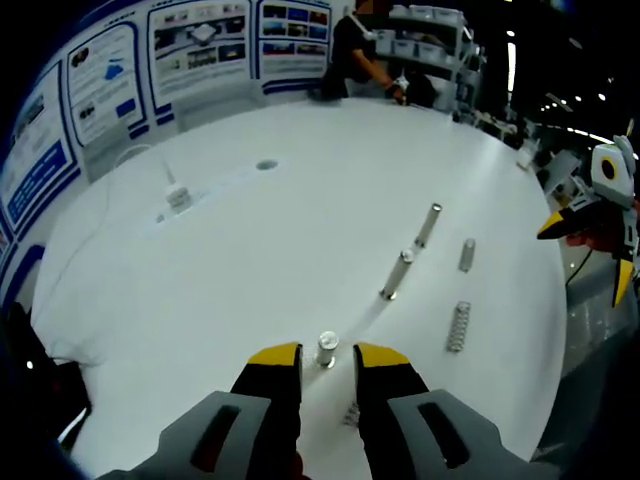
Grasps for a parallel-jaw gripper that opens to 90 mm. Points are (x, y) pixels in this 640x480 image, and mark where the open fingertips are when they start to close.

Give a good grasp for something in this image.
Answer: [[444, 318], [472, 329]]

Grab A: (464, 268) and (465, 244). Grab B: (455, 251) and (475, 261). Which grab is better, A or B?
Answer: B

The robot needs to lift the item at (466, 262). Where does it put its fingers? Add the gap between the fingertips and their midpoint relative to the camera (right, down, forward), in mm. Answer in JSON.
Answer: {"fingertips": [[454, 249], [477, 262]], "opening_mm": 37, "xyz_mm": [183, 14, 229]}

